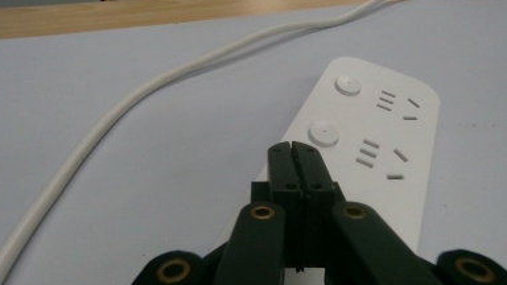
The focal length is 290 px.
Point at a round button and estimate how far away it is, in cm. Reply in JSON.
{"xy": [324, 132], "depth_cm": 13.7}
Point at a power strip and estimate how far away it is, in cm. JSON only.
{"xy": [378, 144], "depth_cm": 13.7}
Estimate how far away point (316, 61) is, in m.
0.23
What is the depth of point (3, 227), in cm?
12.8
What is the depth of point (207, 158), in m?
0.16
